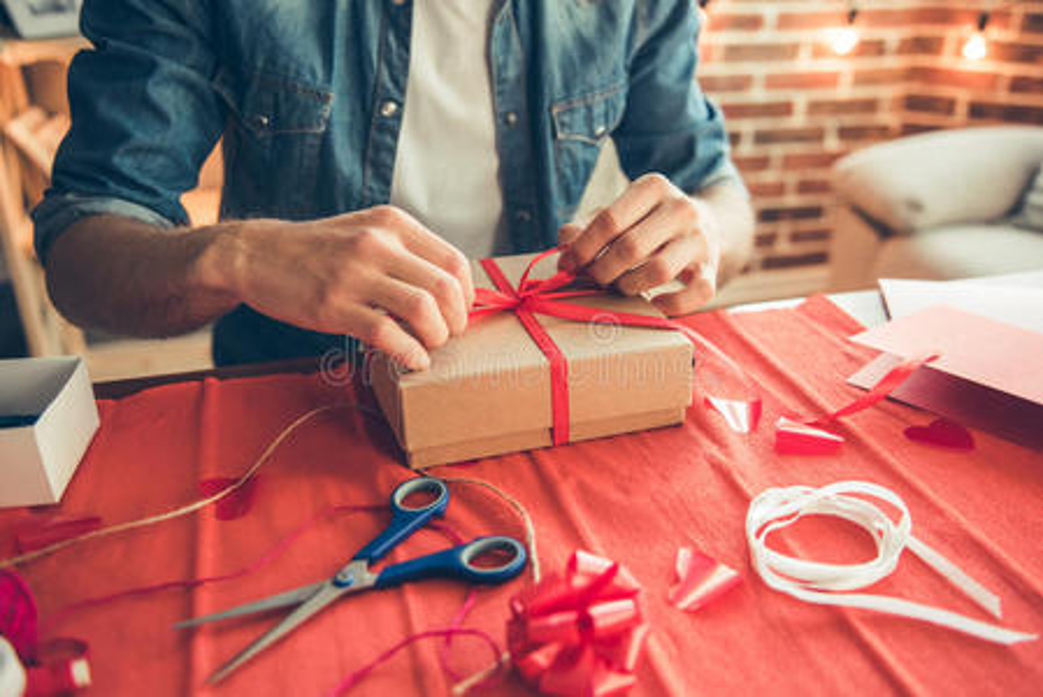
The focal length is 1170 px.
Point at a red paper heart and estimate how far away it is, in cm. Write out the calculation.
Pixel: (941, 435)
Opposite edges: (907, 430), (972, 440)
Size in the image = √((972 - 907)² + (440 - 430)²) = 66 px
True size ≈ 4.1 cm
Distance = focal length · true size / size in the image = 1170 · 4.1 / 66 = 72.7 cm
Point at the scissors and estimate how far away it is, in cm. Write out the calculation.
Pixel: (379, 579)
Opposite edges: (175, 626), (509, 537)
Size in the image = √((509 - 175)² + (626 - 537)²) = 346 px
True size ≈ 17.9 cm
Distance = focal length · true size / size in the image = 1170 · 17.9 / 346 = 60.5 cm
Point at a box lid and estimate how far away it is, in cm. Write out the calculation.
Pixel: (521, 372)
Opposite edges: (379, 396), (691, 347)
Size in the image = √((691 - 379)² + (396 - 347)²) = 316 px
True size ≈ 18.8 cm
Distance = focal length · true size / size in the image = 1170 · 18.8 / 316 = 69.6 cm
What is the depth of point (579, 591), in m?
0.563
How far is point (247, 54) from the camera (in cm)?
90.6
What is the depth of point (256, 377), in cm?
81.0
